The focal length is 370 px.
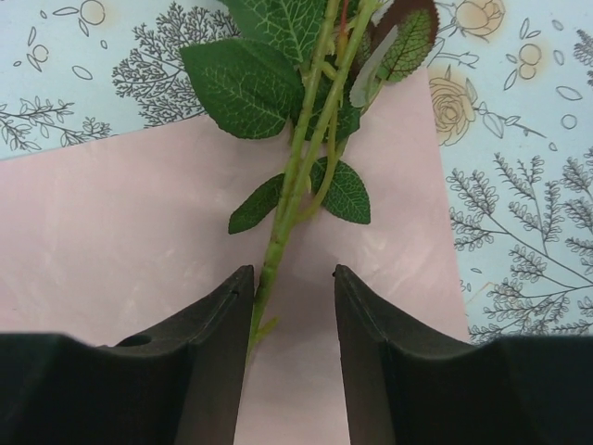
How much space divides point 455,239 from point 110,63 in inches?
6.15

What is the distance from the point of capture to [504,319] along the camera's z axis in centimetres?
16.2

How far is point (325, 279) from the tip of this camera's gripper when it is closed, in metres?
0.015

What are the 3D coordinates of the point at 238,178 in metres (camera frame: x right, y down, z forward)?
(-0.023, -0.019, 0.147)

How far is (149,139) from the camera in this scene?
0.143 meters

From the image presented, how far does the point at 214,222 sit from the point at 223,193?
1.3 centimetres

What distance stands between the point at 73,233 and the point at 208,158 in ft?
0.209

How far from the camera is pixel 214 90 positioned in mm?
119

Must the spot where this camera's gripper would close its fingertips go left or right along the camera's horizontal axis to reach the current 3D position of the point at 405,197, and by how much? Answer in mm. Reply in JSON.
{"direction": "right", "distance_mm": 46}

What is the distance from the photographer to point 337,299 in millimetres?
132

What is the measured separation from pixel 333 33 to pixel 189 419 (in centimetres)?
13.0

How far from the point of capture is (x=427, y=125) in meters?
0.147

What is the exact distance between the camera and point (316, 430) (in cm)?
16.6

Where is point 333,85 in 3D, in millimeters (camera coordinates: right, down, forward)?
(13, -52, 135)

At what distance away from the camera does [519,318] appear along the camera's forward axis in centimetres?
16.2

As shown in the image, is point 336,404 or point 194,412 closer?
point 194,412

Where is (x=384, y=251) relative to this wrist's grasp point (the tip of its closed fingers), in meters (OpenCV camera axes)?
(0.038, -0.009, 0.005)

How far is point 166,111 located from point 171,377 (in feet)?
0.382

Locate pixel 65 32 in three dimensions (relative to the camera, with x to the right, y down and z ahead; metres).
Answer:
(-0.088, -0.073, 0.136)

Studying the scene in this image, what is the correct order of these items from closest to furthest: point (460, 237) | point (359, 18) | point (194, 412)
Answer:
point (194, 412) < point (359, 18) < point (460, 237)

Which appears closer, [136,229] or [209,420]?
[209,420]

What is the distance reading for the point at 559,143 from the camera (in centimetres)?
15.1

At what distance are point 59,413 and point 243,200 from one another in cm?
11.8

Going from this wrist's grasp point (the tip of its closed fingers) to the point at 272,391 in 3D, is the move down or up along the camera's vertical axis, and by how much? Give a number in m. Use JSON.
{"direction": "down", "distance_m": 0.055}

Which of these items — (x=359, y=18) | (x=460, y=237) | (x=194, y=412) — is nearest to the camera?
(x=194, y=412)

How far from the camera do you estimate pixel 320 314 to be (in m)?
0.158

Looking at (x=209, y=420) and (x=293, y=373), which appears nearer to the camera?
(x=209, y=420)
